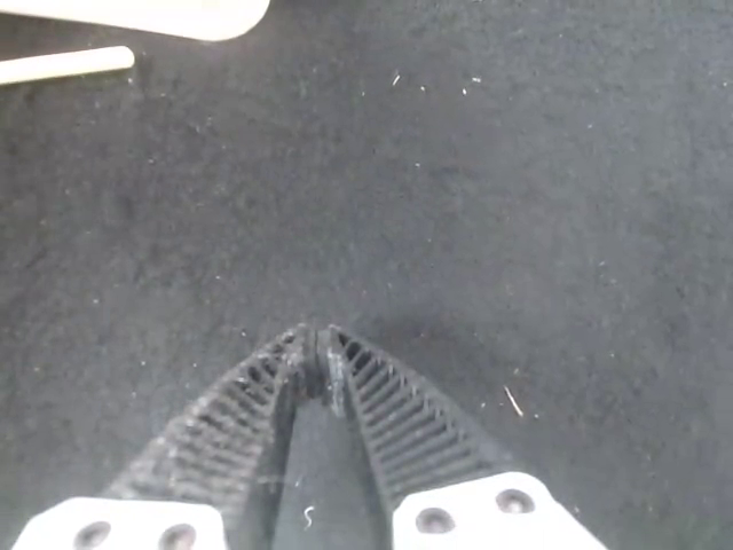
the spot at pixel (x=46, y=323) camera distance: 14 centimeters
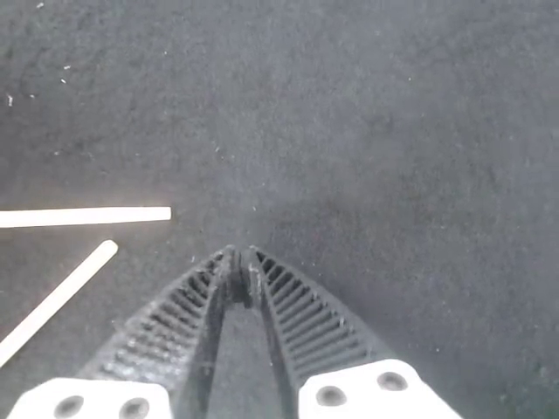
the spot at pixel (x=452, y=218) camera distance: 15 centimeters
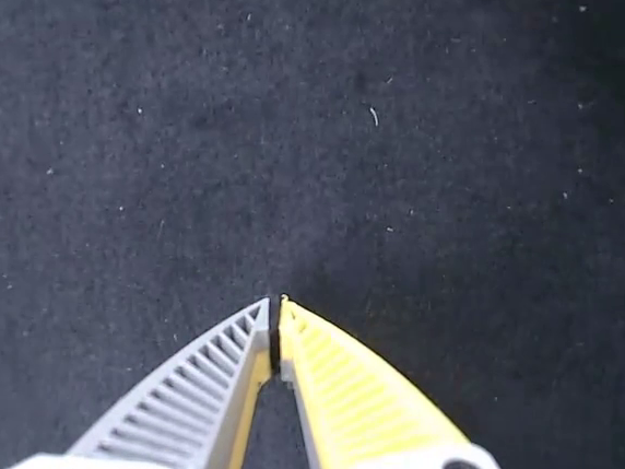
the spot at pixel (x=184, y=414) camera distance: 9 centimeters
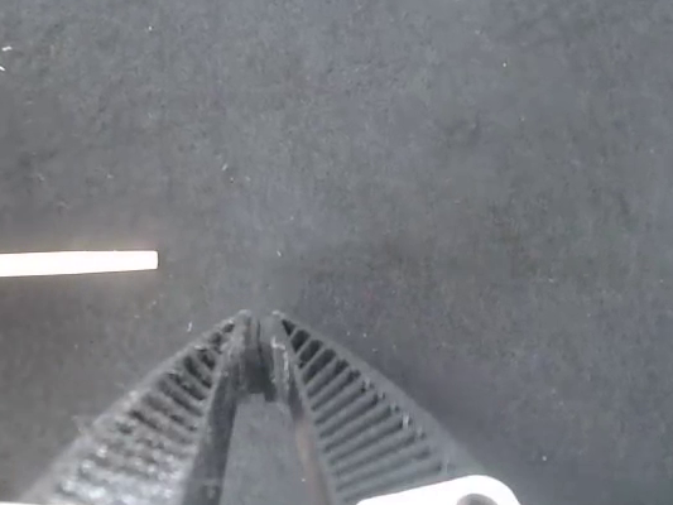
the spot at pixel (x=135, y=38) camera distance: 15 centimeters
